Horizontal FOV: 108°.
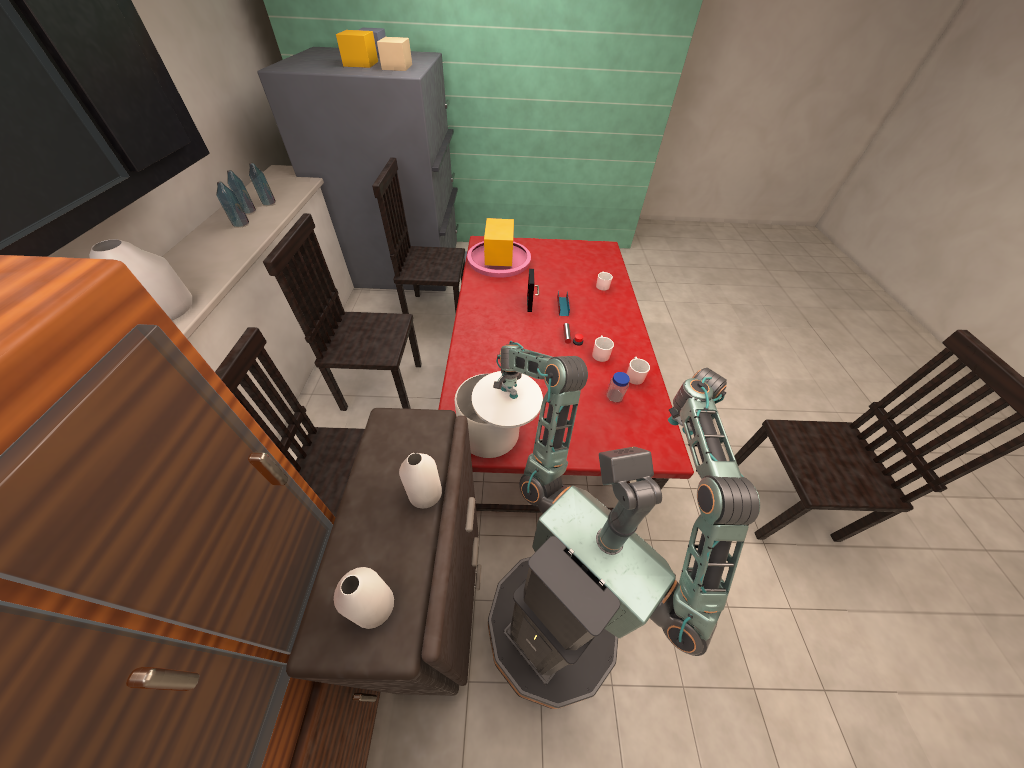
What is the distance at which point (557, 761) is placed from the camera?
1506 millimetres

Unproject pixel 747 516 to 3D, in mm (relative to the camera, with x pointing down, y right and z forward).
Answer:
(263, 468, 743)

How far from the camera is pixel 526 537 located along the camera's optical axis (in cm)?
208.3

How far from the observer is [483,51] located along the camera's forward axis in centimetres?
297.1

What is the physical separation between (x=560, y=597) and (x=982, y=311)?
4.46 m

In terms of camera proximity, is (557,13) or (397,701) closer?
(397,701)

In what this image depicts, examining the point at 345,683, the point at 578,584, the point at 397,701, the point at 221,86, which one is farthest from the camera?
the point at 221,86

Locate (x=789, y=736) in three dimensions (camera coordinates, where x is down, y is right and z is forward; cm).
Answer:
(149.0, 117.3, 157.9)

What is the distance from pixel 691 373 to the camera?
2.96 metres

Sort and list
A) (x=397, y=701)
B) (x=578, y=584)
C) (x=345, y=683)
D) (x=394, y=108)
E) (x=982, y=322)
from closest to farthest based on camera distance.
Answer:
(x=578, y=584) < (x=345, y=683) < (x=397, y=701) < (x=394, y=108) < (x=982, y=322)

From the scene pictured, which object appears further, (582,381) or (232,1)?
(232,1)

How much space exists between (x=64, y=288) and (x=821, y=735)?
2.70 meters

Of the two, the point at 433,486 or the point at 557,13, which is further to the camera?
the point at 557,13

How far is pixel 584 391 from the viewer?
1800 mm

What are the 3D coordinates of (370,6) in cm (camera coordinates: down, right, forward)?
(-282.1, -105.7, 279.1)

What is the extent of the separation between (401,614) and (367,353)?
174.4 centimetres

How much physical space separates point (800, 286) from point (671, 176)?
1.86 meters

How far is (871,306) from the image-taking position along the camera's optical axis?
11.942ft

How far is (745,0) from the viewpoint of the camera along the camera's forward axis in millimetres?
3254

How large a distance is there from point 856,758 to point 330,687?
6.920ft

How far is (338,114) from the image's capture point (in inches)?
98.74

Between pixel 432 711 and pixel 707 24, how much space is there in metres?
5.40

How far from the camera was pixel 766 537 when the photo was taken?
2.09 metres
